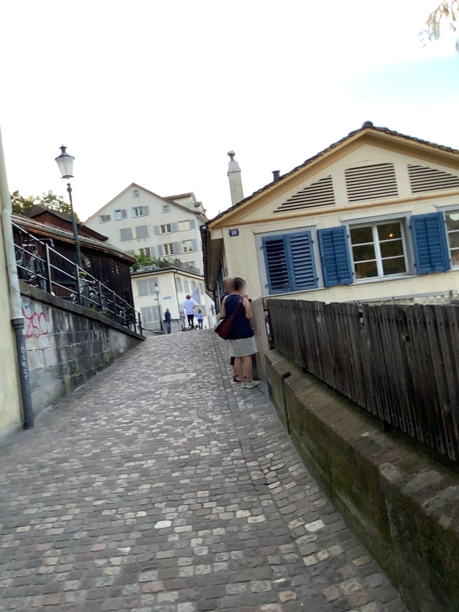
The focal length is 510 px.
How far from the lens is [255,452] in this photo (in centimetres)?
438

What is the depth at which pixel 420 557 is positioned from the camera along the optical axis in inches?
73.8

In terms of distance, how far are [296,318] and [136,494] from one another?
1838 mm

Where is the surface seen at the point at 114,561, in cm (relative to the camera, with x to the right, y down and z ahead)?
(-63, 145, 280)

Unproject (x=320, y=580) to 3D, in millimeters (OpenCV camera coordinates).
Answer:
(441, 1350, 2430)

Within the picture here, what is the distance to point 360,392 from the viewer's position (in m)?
2.86

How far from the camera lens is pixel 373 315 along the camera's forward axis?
244 cm

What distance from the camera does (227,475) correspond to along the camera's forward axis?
3.91 meters

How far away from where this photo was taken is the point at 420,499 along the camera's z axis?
74.3 inches

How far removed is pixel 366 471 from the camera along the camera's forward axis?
245 centimetres

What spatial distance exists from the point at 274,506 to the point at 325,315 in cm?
127

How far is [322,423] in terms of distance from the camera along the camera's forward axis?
10.2 feet

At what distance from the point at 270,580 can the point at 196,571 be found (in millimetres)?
399

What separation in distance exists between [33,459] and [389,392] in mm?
3723

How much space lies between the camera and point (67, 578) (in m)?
2.68

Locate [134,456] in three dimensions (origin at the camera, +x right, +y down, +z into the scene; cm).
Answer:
(-86, 143, 460)
